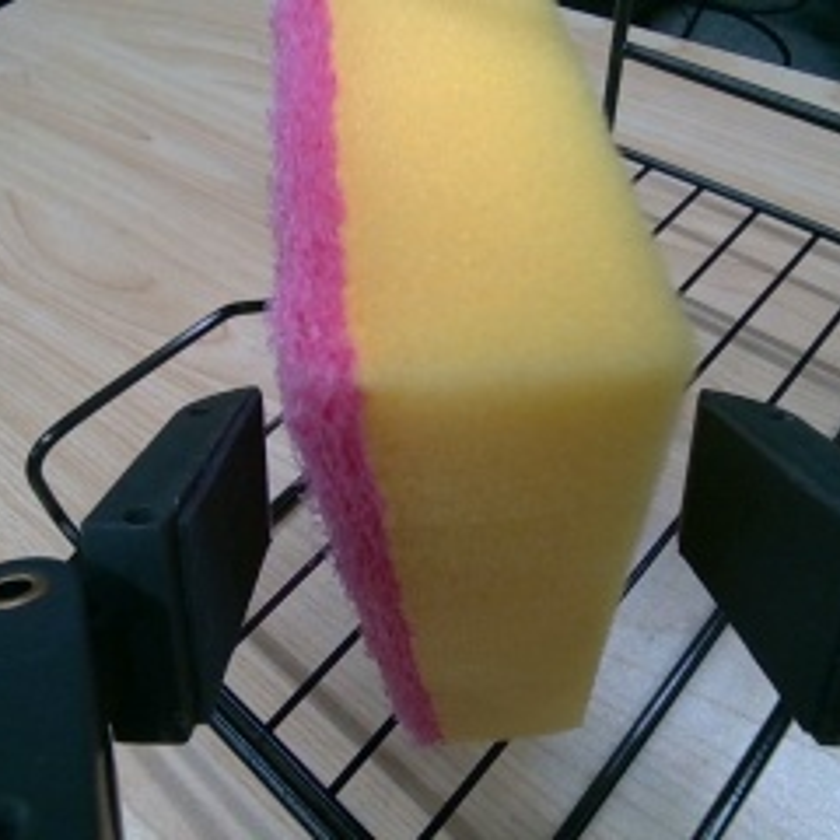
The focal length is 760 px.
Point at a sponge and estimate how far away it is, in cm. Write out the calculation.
Position in the image: (484, 348)
Edge pixels: (278, 371), (687, 371)
Apparent size = 687 - 278 = 409 px
Actual size ~ 2.8 cm
Distance from the camera = focal length * actual size / apparent size = 760 * 2.8 / 409 = 5.2 cm
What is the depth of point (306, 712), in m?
0.179
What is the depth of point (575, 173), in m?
0.060
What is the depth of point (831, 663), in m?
0.075
